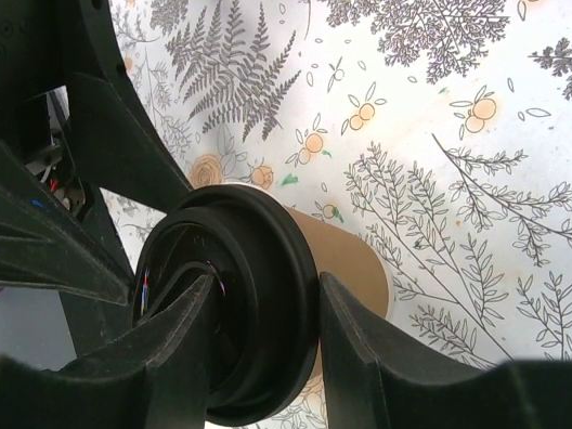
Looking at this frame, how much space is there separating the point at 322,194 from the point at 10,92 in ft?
0.530

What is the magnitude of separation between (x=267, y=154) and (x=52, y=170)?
30.1cm

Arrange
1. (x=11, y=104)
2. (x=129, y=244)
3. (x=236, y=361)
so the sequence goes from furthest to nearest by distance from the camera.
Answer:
(x=129, y=244), (x=11, y=104), (x=236, y=361)

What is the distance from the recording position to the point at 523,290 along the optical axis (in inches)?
7.13

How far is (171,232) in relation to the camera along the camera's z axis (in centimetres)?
16.0

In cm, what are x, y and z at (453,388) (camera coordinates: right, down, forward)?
(1.7, 1.8, 4.3)

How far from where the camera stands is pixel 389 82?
0.758ft

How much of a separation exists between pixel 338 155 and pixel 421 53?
67 mm

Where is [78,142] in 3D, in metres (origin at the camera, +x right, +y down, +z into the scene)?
(-0.108, -0.037, 0.218)

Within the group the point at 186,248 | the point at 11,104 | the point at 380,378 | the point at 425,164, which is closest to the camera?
the point at 380,378

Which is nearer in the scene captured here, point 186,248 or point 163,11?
point 186,248

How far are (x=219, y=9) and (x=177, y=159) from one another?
11.9 cm

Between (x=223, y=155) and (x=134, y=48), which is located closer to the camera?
(x=223, y=155)

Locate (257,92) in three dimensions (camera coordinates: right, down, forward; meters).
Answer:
(-0.020, -0.083, 0.292)

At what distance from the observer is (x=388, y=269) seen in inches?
8.65

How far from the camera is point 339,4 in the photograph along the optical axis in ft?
0.842

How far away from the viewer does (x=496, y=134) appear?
0.195 meters

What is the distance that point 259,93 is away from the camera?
0.291 metres

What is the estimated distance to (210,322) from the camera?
4.74 inches

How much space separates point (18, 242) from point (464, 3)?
8.94 inches

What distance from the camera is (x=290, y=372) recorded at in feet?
0.453

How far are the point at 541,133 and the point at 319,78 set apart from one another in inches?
4.98

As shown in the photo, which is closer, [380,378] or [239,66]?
[380,378]
